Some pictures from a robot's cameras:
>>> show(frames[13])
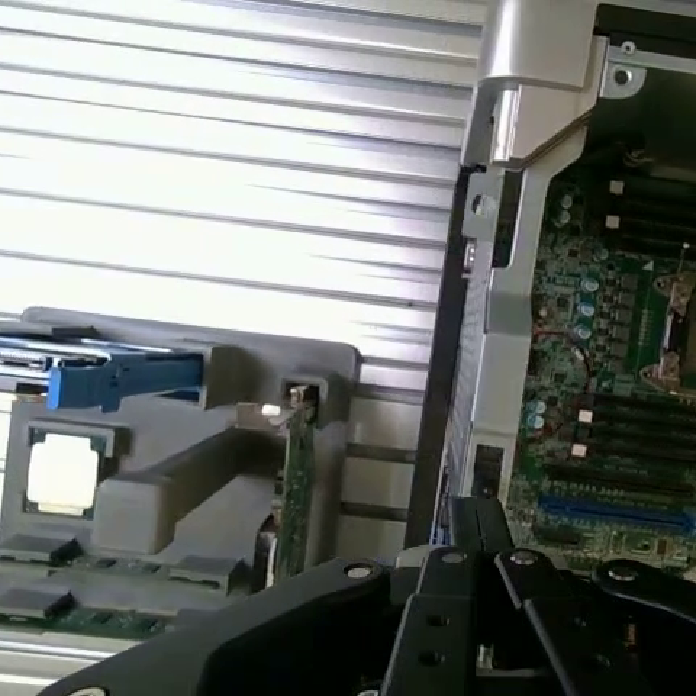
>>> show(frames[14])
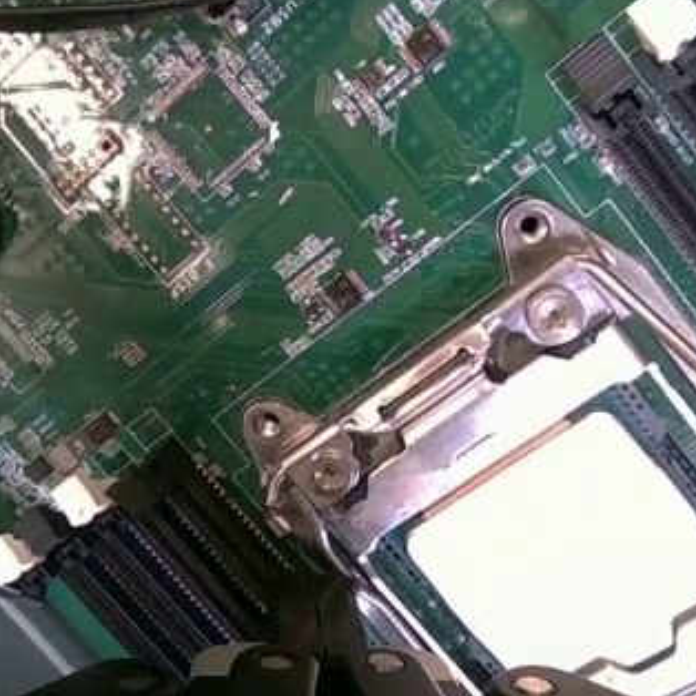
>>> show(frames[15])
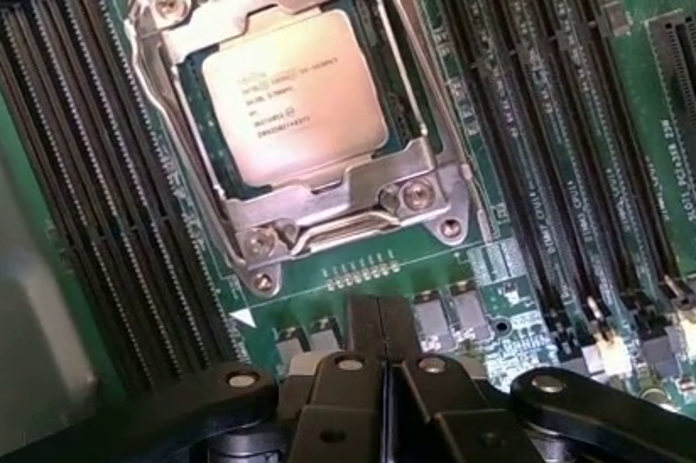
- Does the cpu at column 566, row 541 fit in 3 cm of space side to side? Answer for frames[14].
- nope
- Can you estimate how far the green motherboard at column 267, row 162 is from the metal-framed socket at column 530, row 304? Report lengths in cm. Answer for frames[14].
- Best guess: 4.9 cm.
